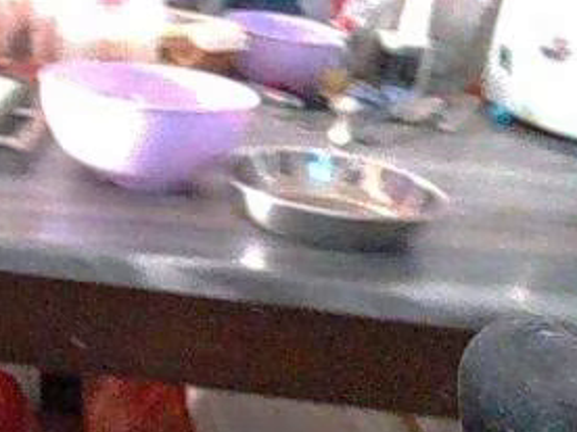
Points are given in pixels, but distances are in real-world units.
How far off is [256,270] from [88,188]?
0.145 metres

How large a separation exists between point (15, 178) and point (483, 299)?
296mm

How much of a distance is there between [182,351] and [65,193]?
0.419ft

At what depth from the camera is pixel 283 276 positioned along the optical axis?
45.8cm

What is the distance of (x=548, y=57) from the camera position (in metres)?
0.864

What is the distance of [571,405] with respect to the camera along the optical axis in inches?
3.19

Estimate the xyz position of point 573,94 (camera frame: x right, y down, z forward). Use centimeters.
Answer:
(26.3, -11.0, 85.2)

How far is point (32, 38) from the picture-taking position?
807mm

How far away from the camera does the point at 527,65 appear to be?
0.869m

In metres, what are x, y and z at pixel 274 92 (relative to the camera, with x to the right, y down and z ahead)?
(-0.016, -0.123, 0.879)

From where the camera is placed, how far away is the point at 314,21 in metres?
1.076

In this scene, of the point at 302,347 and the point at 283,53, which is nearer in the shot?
the point at 302,347

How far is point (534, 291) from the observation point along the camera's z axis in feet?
1.622

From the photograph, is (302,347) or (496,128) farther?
(496,128)

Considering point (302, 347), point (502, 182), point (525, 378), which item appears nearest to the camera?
point (525, 378)

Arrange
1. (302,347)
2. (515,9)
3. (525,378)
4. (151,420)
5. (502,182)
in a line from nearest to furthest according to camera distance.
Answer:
1. (525,378)
2. (302,347)
3. (502,182)
4. (515,9)
5. (151,420)

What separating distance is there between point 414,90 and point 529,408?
0.946m

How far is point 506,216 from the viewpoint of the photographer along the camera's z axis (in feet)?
2.064

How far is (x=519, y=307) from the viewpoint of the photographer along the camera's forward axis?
1.535ft

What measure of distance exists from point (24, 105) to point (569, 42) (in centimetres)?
51.9

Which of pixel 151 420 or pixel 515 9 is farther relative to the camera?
pixel 151 420

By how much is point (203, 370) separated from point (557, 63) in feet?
1.722

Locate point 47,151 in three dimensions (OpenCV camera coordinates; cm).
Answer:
(-17.2, -4.7, 59.7)
